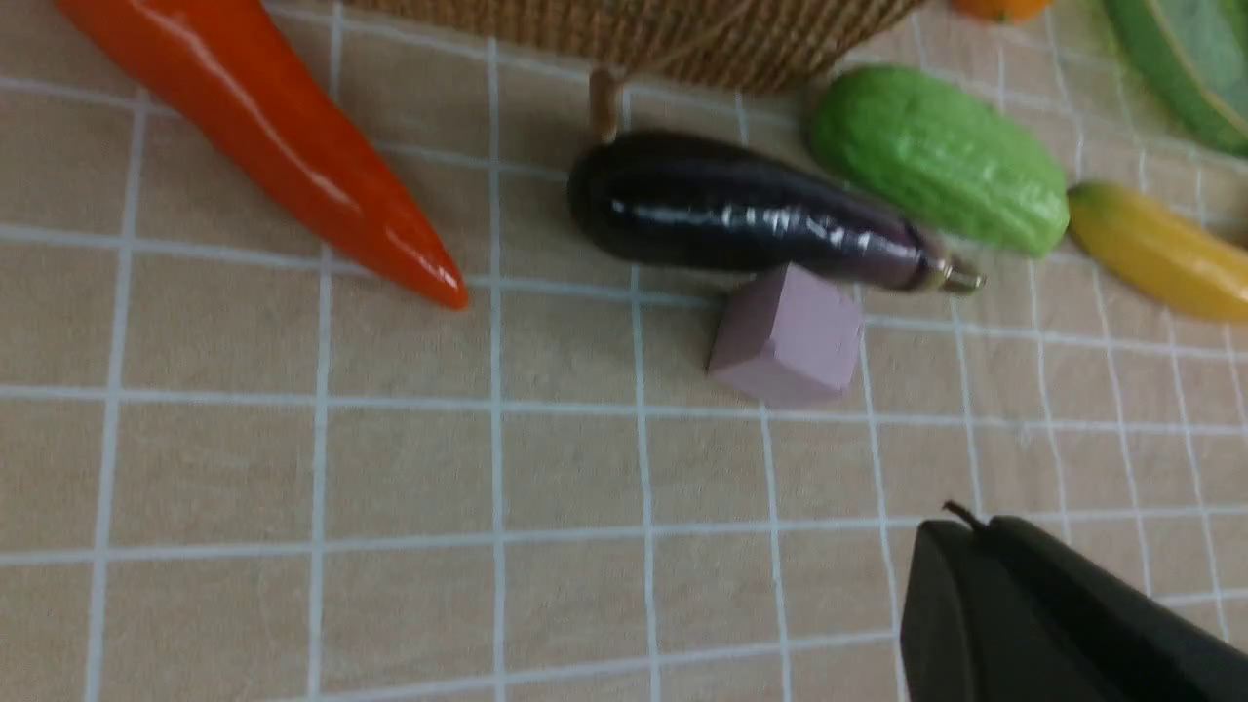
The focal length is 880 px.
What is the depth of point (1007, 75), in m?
0.42
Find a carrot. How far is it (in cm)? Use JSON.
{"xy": [272, 147], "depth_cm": 23.1}
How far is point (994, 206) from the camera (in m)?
0.34
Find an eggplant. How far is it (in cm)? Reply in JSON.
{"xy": [752, 218], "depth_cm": 27.1}
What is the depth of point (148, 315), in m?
0.23
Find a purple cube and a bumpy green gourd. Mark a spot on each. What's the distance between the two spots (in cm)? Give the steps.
Purple cube: at (789, 336), depth ≈ 27.3 cm
Bumpy green gourd: at (935, 156), depth ≈ 32.0 cm
Offset in the image plane ≈ 9.0 cm
Depth offset = 32.0 − 27.3 = 4.7 cm
Total distance = √(offset in the image plane² + depth offset²) = √(9.0² + 4.7²) = 10.2 cm
